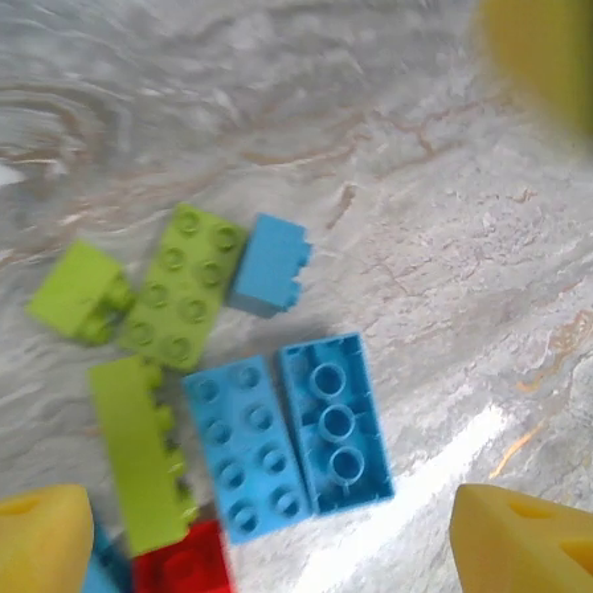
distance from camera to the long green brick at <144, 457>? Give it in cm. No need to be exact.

17 centimeters, roughly.

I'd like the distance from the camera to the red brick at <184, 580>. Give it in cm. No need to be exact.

17 centimeters from the camera.

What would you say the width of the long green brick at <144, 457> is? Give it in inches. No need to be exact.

Something like 1 inch.

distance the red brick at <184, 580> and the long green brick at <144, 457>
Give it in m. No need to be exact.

I'd say 0.04 meters.

